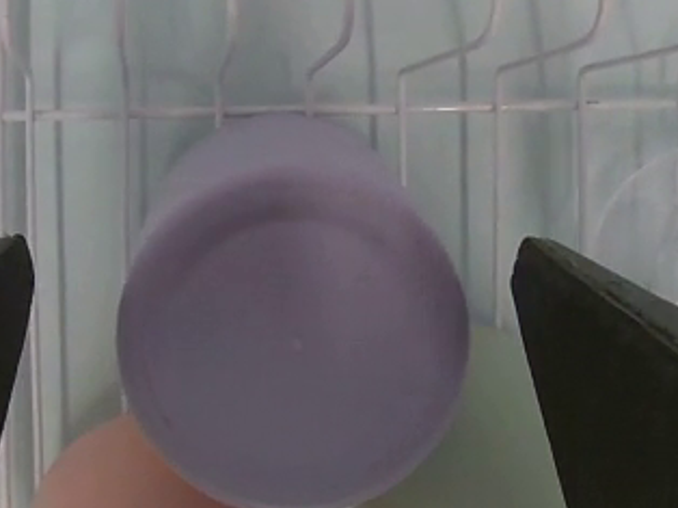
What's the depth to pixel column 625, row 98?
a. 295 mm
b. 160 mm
a.
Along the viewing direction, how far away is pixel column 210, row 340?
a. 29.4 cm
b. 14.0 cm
b.
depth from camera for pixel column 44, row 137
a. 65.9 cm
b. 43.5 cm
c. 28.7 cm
c.
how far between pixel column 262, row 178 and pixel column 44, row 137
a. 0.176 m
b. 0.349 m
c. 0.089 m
a.
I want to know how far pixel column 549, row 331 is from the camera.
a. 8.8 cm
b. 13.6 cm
b.
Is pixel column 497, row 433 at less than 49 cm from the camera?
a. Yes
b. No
a.
